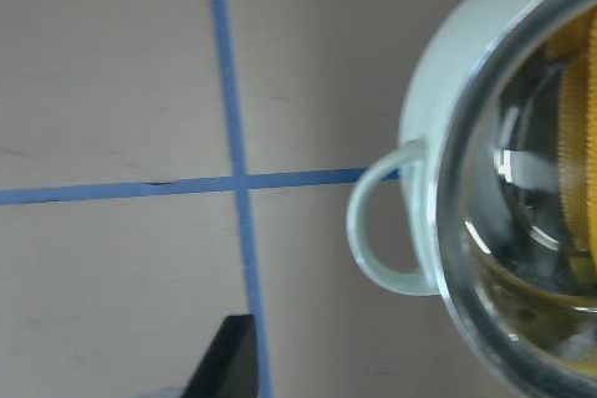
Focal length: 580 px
Self-check: in my camera frame, up or down to aim at the pot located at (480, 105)?
up
the depth at the pot? No need to be exact.
244 mm
In which lateral direction, left or right, does the pot sit relative to the gripper?
right
